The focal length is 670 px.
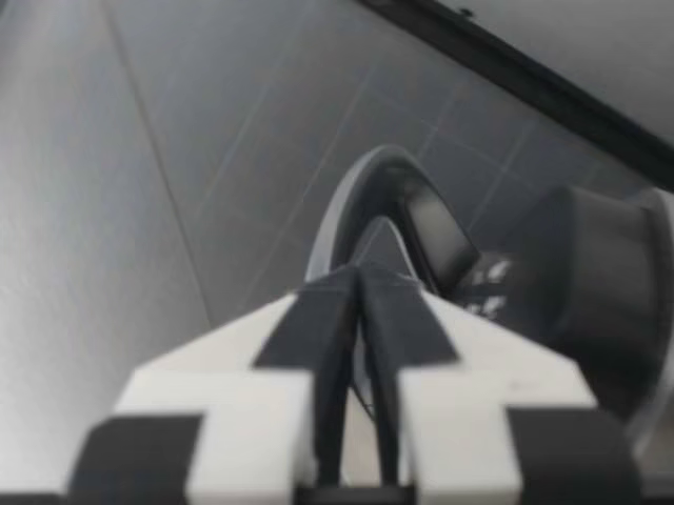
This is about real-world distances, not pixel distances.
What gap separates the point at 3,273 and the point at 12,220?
0.03 metres

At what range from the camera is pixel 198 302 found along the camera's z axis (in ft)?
1.30

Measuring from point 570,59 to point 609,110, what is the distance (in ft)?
0.12

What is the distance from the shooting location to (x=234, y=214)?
1.290 feet

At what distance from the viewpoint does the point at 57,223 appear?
384 mm

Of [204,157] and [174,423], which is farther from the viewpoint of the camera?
[204,157]

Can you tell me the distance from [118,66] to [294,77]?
0.326 feet

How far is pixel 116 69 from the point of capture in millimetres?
380

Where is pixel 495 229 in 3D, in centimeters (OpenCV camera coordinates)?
(8.2, -1.1, 40.5)

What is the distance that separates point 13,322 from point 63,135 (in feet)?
0.37

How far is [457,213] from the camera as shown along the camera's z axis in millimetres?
403

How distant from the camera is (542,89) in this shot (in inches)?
15.31

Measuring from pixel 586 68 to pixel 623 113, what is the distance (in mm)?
33

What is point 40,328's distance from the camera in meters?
0.39

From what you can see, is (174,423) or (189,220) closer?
(174,423)

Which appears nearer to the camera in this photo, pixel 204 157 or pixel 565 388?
pixel 565 388

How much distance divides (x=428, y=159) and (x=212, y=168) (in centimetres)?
12.6

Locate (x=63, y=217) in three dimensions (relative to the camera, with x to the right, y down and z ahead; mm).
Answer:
(-168, -18, 384)

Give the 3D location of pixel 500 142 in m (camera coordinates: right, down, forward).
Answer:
(0.084, -0.062, 0.398)

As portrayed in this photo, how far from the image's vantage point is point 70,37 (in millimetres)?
377

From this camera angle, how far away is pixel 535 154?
1.308 ft
